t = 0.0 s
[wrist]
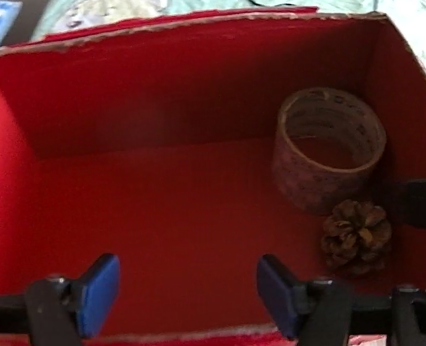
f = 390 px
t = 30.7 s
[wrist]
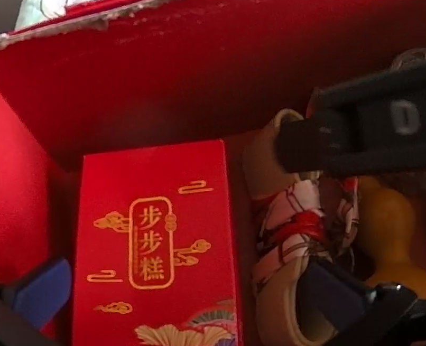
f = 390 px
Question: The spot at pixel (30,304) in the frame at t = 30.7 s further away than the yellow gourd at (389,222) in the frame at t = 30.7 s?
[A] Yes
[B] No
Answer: [B] No

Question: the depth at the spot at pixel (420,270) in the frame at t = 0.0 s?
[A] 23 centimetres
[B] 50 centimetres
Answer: [A] 23 centimetres

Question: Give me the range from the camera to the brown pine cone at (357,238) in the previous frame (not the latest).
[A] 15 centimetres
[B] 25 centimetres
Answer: [B] 25 centimetres

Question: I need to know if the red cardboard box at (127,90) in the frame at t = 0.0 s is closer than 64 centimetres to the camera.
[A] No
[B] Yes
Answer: [B] Yes

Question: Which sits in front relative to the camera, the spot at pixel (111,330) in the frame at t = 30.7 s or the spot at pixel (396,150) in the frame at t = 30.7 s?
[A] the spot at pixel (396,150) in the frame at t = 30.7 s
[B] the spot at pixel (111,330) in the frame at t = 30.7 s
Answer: [A] the spot at pixel (396,150) in the frame at t = 30.7 s

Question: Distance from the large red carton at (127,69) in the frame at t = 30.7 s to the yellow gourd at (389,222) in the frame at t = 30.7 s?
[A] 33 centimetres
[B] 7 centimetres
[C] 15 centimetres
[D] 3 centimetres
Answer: [C] 15 centimetres

